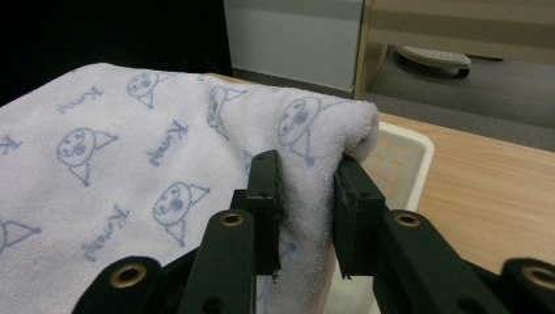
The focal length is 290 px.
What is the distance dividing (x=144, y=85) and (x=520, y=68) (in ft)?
6.931

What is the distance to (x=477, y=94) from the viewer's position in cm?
144.7

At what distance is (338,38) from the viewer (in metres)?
1.241

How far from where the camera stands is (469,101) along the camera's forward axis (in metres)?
1.408

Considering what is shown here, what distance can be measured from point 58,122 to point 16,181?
36mm

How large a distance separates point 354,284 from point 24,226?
0.201m

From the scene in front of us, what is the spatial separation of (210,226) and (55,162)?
0.102 metres

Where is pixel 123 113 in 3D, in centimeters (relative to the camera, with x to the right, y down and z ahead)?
(-7.9, -2.2, 14.6)

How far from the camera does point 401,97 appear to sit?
1.473 metres

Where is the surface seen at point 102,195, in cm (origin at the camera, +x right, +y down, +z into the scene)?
(-7.2, 1.6, 11.8)

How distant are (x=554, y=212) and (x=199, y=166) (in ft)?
1.034

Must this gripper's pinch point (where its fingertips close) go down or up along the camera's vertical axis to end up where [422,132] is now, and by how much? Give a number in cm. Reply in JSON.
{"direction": "up", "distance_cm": 3.6}

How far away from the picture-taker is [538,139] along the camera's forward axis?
3.907 feet

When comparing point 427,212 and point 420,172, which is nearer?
point 420,172

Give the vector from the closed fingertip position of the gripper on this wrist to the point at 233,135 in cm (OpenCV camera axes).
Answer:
(-2.7, -1.5, 0.6)

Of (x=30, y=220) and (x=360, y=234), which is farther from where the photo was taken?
(x=30, y=220)

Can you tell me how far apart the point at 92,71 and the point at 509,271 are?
20.8 cm

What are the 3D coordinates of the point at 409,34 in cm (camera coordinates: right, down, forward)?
(53.2, -49.2, 114.0)

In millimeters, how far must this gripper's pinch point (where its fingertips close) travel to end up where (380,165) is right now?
153

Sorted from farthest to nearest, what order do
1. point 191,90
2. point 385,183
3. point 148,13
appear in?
point 148,13
point 385,183
point 191,90

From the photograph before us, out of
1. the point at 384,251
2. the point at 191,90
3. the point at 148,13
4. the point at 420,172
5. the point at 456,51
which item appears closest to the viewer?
the point at 384,251

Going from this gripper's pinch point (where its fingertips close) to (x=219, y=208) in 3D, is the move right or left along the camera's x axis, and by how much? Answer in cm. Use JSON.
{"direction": "left", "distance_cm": 3.0}

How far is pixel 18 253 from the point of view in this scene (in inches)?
4.06

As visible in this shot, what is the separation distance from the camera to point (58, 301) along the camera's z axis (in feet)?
0.324

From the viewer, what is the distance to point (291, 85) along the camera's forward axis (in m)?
1.488

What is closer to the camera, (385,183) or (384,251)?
(384,251)

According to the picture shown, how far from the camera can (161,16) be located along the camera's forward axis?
3.356ft
